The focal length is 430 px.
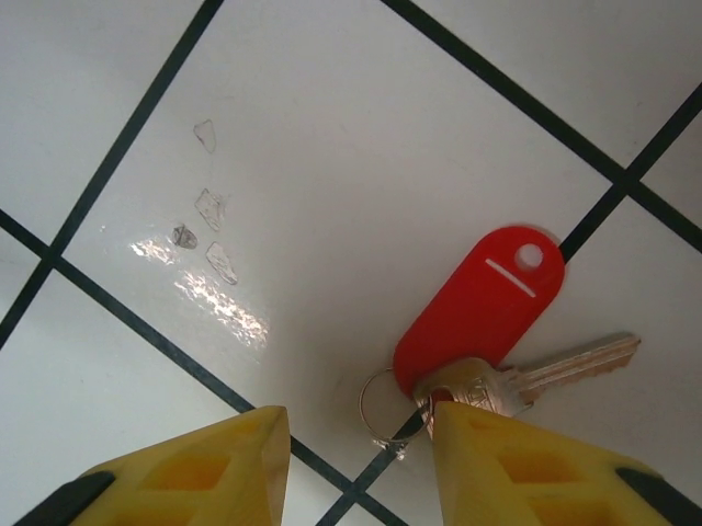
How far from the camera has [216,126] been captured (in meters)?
0.103

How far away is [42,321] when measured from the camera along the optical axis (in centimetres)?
11.4

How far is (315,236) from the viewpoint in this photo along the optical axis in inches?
4.11

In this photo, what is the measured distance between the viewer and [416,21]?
0.096 meters

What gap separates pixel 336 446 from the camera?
4.38 inches

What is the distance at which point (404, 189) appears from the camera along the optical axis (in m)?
0.101

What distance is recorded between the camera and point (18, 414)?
0.119 metres

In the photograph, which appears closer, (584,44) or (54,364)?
(584,44)

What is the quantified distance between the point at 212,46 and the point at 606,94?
90 mm

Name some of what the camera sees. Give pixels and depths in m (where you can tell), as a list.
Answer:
- key [548,373]: 0.103 m
- small wire ring [384,410]
- red plastic tag [483,307]: 0.100 m

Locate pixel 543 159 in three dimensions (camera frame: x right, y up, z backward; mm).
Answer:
(43, 24, -97)

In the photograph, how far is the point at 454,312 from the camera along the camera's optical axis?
101 mm

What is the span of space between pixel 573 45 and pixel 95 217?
12.0 cm

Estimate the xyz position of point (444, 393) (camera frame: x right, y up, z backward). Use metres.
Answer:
(0.021, -0.029, -0.098)

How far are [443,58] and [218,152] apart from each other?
56 millimetres

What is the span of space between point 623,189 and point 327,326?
0.246 ft
